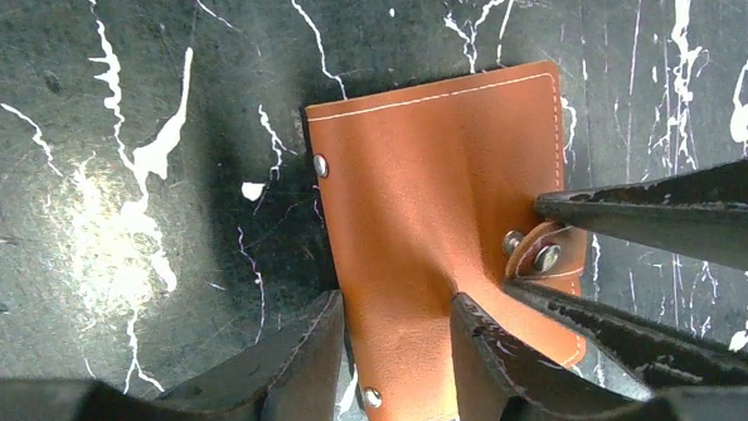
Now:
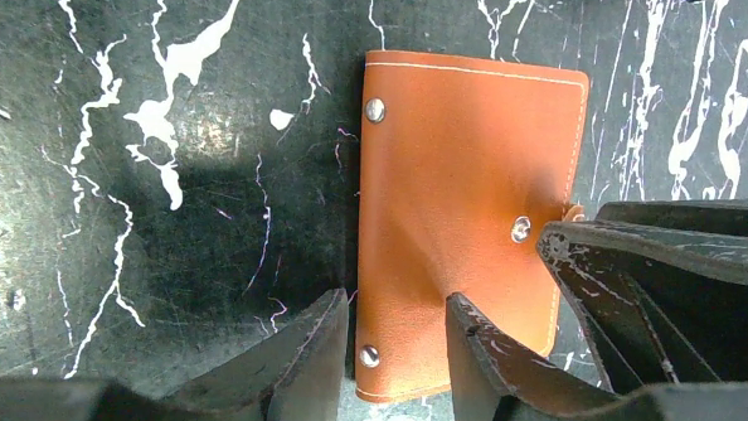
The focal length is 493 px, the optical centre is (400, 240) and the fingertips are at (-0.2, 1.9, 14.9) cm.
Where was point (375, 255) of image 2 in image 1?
[367, 304]
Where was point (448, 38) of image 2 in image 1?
[417, 66]
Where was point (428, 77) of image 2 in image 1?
[368, 120]
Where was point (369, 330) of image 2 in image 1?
[371, 371]
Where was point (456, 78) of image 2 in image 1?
[399, 113]
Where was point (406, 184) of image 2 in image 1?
[375, 229]
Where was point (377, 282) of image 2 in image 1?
[371, 325]
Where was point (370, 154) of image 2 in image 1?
[330, 208]
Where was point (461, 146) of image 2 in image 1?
[423, 179]
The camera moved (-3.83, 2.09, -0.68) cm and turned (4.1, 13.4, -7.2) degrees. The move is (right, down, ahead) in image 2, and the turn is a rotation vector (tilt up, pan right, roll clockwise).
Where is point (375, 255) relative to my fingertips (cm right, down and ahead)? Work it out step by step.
In image 1: (367, 304)
Lens distortion: small
Without the rotation = (367, 304) rotated by (-4.1, -13.4, 7.2) degrees = (235, 332)
Disparity in x = 235 − 375 = -140 px
Pixels from centre = 235 − 400 = -165 px
Depth = (focal length × move right − pixels from centre × move ahead) ÷ disparity = (493 × (-3.83) − (-165) × (-0.68)) ÷ (-140) = (-1888.19 − 112.2) ÷ (-140) = -2000.39 ÷ (-140) = 14.3 cm
Right of the camera = (x − centre x) × depth ÷ focal length = (375 − 400) × 14.3 ÷ 493 = -0.7 cm
Down from the camera = (y − centre y) × depth ÷ focal length = (255 − 240) × 14.3 ÷ 493 = 0.4 cm
Offset = (right, down, depth) − fingertips = (-0.7, 0.4, 14.3) − (-0.2, 1.9, 14.9) = (-0.5, -1.5, -0.6) cm
Between the fingers? maybe
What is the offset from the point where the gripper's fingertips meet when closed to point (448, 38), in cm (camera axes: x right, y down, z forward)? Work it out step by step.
In image 1: (417, 66)
Lens distortion: small
Without the rotation = (417, 66) rotated by (-4.1, -13.4, 7.2) degrees = (321, 99)
Disparity in x = 321 − 448 = -127 px
Pixels from centre = 321 − 400 = -79 px
Depth = (focal length × move right − pixels from centre × move ahead) ÷ disparity = (493 × (-3.83) − (-79) × (-0.68)) ÷ (-127) = (-1888.19 − 53.72) ÷ (-127) = -1941.91 ÷ (-127) = 15.3 cm
Right of the camera = (x − centre x) × depth ÷ focal length = (448 − 400) × 15.3 ÷ 493 = 1.5 cm
Down from the camera = (y − centre y) × depth ÷ focal length = (38 − 240) × 15.3 ÷ 493 = -6.3 cm
Offset = (right, down, depth) − fingertips = (1.5, -6.3, 15.3) − (-0.2, 1.9, 14.9) = (1.7, -8.2, 0.4) cm
Between the fingers? no
